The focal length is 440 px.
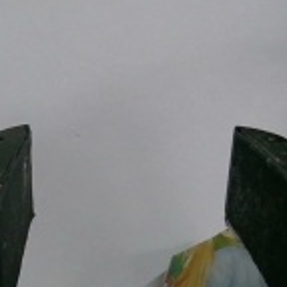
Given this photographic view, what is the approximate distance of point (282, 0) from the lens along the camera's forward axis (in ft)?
1.63

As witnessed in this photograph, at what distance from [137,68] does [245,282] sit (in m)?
0.20

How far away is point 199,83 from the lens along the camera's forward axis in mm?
353

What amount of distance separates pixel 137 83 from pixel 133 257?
5.19 inches

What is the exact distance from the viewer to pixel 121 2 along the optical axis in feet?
1.18

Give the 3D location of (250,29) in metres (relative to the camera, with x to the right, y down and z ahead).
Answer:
(0.100, -0.109, 0.435)

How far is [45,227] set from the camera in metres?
0.22

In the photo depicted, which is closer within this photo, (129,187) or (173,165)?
(129,187)

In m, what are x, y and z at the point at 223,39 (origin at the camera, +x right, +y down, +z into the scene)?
(0.070, -0.093, 0.404)

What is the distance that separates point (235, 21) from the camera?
429 mm

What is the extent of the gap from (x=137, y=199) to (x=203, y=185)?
0.06 m

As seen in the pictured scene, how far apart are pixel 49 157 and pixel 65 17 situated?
123 millimetres

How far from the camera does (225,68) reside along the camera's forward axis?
0.38 m

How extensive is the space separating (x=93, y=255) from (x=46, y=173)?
0.172ft

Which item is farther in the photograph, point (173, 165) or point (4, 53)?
point (173, 165)

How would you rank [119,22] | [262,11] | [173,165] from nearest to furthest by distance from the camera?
1. [173,165]
2. [119,22]
3. [262,11]

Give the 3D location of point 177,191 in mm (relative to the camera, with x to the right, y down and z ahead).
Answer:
(21, 31, 282)

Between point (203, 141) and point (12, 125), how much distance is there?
0.14m

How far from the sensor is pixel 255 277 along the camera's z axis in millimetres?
162

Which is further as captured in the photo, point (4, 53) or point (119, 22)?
point (119, 22)

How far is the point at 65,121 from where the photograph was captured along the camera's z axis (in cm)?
26.7

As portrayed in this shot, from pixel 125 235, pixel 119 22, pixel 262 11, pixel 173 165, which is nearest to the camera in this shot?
pixel 125 235

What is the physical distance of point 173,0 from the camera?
398mm
